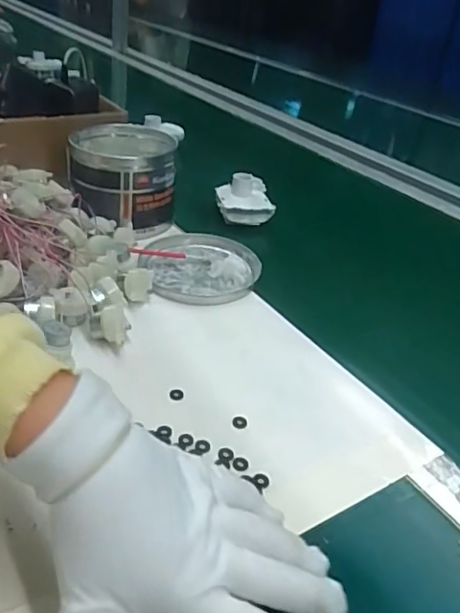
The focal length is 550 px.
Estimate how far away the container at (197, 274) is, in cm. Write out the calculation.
Opposite edges: (138, 263), (260, 275)
True size: about 13.5 cm
Size in the image = sqrt((260 - 138)^2 + (275 - 263)^2) = 123 px
Distance from the camera = focal length * true size / size in the image = 550 * 13.5 / 123 = 60.4 cm
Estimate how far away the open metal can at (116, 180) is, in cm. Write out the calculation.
Opposite edges: (138, 124), (138, 238)
True size: about 14.2 cm
Size in the image = 238 - 124 = 114 px
Distance from the camera = focal length * true size / size in the image = 550 * 14.2 / 114 = 68.5 cm
